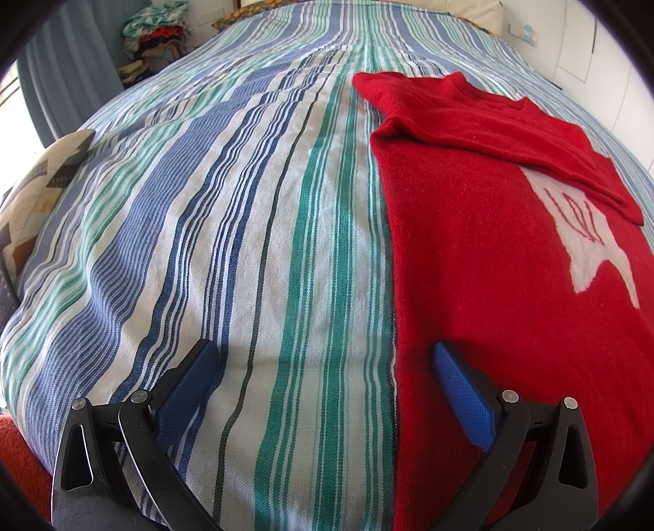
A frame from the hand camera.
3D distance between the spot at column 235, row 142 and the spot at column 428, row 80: 9.8 inches
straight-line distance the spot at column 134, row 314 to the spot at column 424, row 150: 7.7 inches
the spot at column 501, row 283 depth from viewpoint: 3.6 inches
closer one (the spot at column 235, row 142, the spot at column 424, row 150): The spot at column 424, row 150
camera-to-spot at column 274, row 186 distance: 5.3 inches
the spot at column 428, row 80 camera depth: 9.0 inches
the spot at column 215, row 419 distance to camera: 2.8 inches
